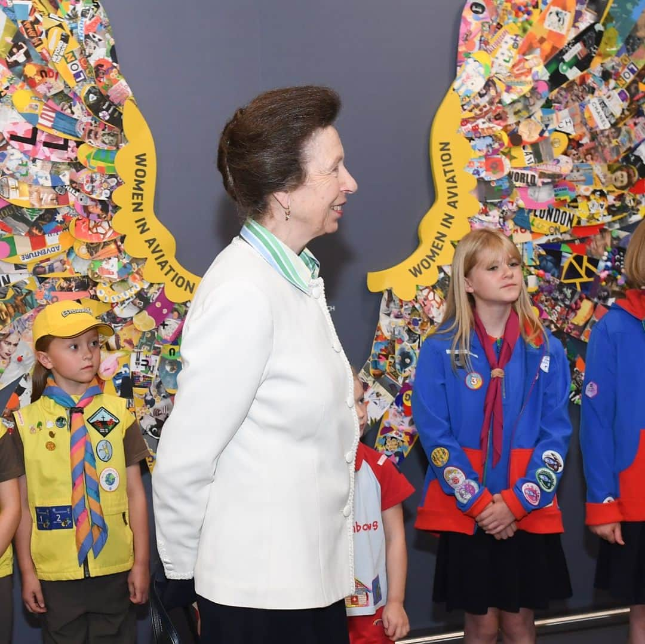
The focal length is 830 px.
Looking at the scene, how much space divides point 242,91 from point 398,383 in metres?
1.04

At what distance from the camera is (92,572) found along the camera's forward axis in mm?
2125

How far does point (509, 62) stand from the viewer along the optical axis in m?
2.68

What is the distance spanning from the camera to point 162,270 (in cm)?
246

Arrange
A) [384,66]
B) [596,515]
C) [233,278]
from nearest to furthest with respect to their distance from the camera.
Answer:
[233,278], [596,515], [384,66]

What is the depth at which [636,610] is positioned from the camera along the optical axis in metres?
2.27

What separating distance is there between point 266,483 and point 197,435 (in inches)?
5.3

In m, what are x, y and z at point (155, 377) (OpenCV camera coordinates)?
(-0.49, 0.17, 2.46)

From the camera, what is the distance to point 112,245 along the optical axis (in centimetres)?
240

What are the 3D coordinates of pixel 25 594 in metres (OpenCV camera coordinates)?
(-0.77, 0.71, 2.15)

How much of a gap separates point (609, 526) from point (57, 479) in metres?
1.44

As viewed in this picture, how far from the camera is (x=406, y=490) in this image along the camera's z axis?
207 centimetres

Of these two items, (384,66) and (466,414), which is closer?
(466,414)

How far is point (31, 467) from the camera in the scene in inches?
83.5

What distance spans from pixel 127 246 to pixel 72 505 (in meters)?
0.75

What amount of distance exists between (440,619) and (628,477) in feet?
3.13

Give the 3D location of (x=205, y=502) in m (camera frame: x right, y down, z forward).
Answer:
(-0.18, 0.29, 1.32)

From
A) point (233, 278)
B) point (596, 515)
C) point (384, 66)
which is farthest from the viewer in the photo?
point (384, 66)

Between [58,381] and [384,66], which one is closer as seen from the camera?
[58,381]

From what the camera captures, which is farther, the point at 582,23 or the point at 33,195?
the point at 582,23

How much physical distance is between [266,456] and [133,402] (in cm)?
124

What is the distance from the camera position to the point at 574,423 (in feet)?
9.62

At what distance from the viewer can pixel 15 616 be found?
94.0 inches
